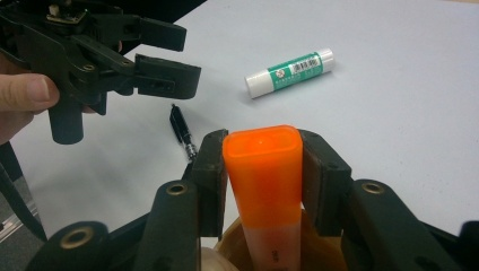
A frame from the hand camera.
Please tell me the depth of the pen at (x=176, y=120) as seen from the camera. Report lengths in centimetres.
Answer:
Looks like 27.3 centimetres.
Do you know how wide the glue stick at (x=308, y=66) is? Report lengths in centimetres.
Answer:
2.3 centimetres, roughly.
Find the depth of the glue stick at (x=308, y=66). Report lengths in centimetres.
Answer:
Close to 25.7 centimetres.
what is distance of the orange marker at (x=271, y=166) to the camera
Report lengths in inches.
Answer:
About 2.7 inches.
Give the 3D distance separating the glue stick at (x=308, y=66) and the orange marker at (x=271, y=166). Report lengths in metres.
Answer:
Looks like 0.214 metres.
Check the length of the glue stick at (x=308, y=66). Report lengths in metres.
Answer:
My estimate is 0.096 metres.
